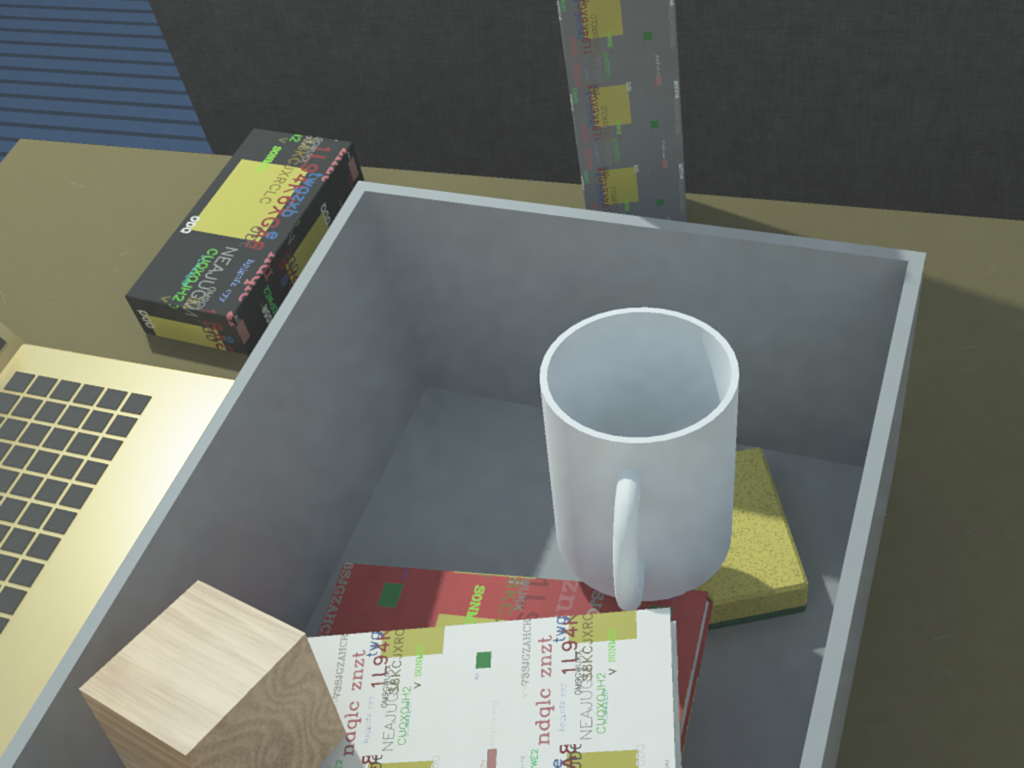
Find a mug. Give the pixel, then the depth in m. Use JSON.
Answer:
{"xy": [666, 474], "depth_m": 0.514}

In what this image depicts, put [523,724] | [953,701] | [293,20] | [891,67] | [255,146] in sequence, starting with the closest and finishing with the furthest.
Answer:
1. [523,724]
2. [953,701]
3. [255,146]
4. [891,67]
5. [293,20]

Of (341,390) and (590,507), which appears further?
(341,390)

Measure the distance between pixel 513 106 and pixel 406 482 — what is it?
0.550 meters

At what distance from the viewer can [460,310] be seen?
71.9 cm

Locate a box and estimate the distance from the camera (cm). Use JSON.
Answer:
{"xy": [246, 241], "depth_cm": 85.7}

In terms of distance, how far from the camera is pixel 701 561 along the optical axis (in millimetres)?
565

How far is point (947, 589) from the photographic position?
648 millimetres

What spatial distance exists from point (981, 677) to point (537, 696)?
25.7 centimetres

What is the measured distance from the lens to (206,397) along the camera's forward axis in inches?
31.61

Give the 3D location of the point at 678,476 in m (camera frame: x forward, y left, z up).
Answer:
(0.517, -0.070, -0.039)

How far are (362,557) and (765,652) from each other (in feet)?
0.773

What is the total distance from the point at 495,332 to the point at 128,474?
0.827ft

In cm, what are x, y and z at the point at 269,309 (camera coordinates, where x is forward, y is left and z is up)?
(85.1, 16.9, 5.2)

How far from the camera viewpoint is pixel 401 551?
71.2cm

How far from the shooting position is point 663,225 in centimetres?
61.4

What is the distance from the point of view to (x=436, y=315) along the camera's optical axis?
0.730 m

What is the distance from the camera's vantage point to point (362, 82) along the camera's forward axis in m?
1.214

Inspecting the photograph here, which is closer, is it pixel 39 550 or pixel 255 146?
pixel 39 550
